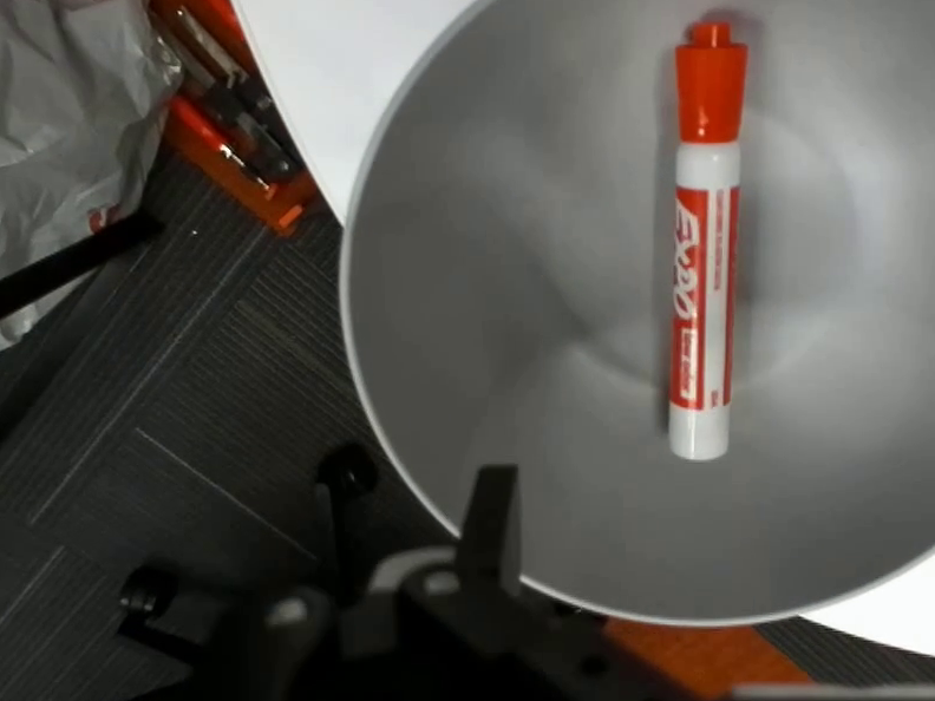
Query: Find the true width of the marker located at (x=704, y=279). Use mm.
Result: 16 mm
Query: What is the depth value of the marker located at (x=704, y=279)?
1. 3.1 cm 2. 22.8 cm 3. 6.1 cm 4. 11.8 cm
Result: 2
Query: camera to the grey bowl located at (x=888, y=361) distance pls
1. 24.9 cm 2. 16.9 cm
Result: 1
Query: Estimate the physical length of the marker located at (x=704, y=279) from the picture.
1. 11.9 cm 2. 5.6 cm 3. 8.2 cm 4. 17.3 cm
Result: 1
